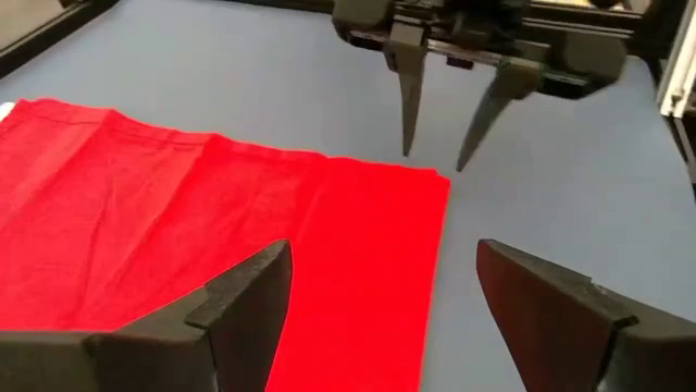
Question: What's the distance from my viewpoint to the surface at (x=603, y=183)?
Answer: About 30.4cm.

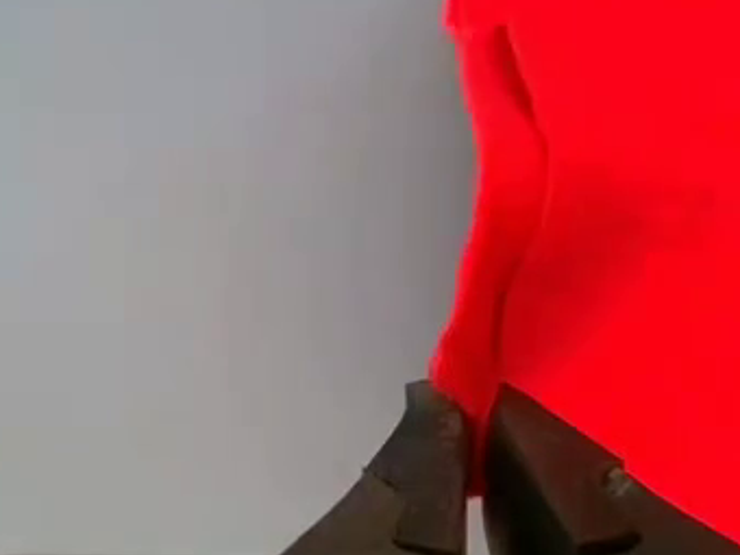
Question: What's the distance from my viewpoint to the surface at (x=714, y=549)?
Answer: About 5.8cm.

